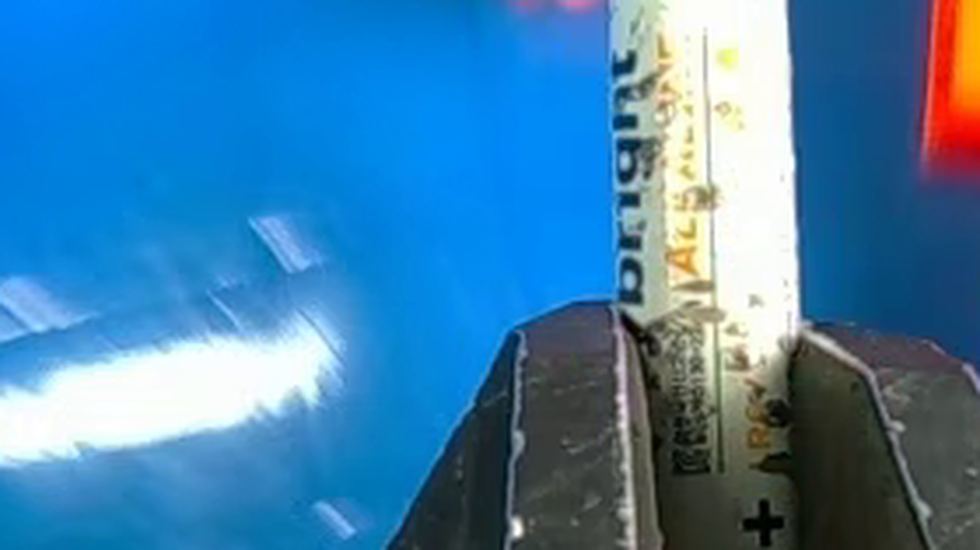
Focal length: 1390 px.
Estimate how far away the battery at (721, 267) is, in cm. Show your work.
True size ≈ 1.4 cm
Opposite edges: (616, 271), (794, 265)
Size in pixels = √((794 − 616)² + (271 − 265)²) = 178 px
Depth = focal length × true size ÷ size in pixels = 1390 × 1.4 ÷ 178 = 10.9 cm
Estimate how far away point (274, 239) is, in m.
0.159
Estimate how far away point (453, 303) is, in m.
0.155
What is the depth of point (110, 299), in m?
0.160
